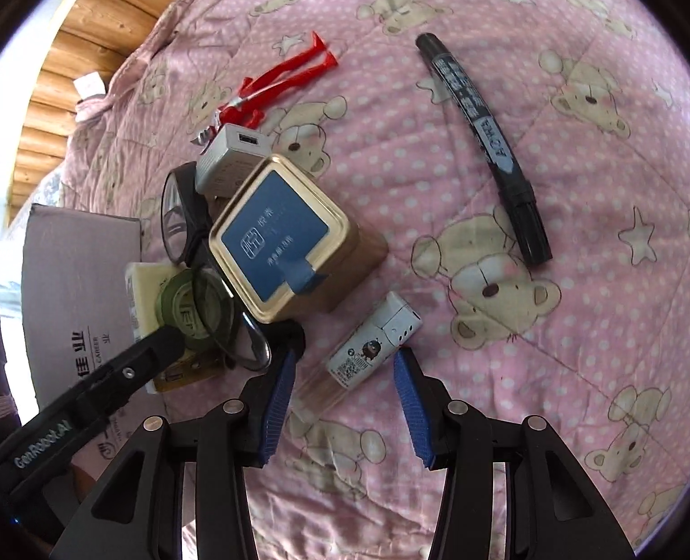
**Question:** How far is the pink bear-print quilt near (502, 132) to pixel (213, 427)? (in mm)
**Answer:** 155 mm

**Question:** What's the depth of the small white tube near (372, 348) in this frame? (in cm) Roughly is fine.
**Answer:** 12 cm

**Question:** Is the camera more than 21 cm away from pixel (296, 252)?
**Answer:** no

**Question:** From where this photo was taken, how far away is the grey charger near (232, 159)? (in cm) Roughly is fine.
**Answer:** 13 cm

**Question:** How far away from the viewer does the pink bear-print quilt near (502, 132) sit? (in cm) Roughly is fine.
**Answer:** 10 cm

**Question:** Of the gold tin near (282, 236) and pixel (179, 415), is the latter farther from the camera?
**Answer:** yes

